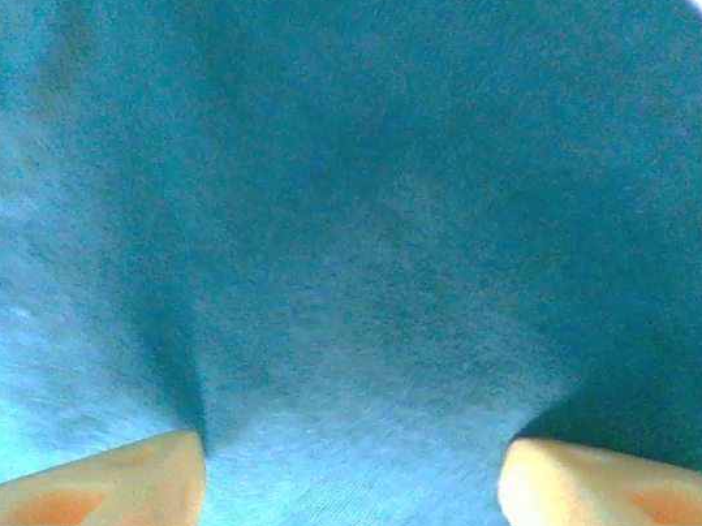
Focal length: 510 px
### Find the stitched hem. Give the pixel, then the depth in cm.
not in the image

